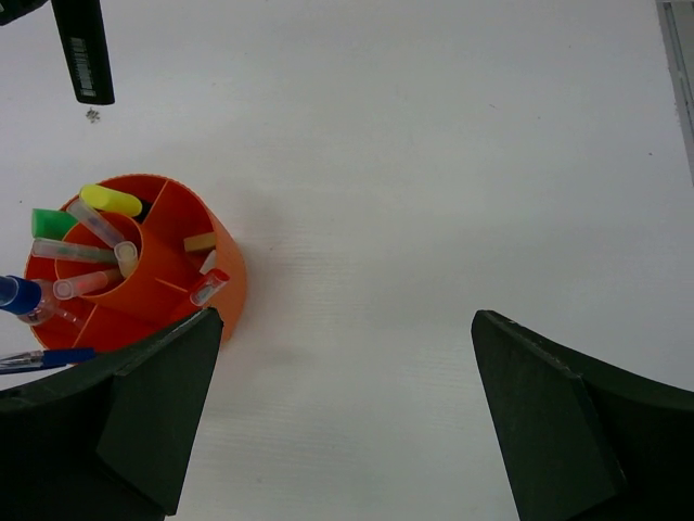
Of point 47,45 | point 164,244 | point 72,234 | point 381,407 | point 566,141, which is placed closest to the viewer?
point 72,234

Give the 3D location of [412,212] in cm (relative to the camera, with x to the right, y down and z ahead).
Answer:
(6.5, -4.3, 39.9)

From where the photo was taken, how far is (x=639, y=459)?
64 mm

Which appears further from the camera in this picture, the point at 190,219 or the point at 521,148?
the point at 521,148

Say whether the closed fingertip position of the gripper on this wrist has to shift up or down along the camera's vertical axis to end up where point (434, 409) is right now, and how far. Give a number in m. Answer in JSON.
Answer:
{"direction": "down", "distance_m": 0.100}

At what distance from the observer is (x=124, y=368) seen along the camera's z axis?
0.298 feet

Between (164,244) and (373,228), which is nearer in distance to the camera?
(164,244)

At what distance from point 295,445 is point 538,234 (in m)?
0.275

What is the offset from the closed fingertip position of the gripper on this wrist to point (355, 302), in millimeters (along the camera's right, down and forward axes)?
(10, 17, 226)

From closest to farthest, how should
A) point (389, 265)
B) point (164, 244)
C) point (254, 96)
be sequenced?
point (164, 244) < point (389, 265) < point (254, 96)

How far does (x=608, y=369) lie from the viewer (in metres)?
0.090

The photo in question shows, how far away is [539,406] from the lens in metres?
0.097

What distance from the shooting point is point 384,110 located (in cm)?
44.0

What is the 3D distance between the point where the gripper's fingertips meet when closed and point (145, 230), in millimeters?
208

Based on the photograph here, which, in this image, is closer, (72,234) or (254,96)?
(72,234)

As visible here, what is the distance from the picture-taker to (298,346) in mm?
367

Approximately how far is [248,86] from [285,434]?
1.172ft

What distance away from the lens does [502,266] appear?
373 mm

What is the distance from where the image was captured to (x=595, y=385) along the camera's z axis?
0.078 meters

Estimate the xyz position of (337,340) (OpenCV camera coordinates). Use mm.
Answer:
(-5, 70, 365)

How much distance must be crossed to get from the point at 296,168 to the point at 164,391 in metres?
0.342

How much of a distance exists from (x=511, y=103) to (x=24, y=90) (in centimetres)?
54.8

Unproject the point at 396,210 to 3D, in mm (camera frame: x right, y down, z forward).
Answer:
(50, -46, 401)

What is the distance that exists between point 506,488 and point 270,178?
0.336 metres

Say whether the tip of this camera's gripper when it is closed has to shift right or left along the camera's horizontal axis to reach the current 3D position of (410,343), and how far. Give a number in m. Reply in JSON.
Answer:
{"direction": "right", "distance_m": 0.056}

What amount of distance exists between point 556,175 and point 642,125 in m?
0.102

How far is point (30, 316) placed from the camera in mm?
280
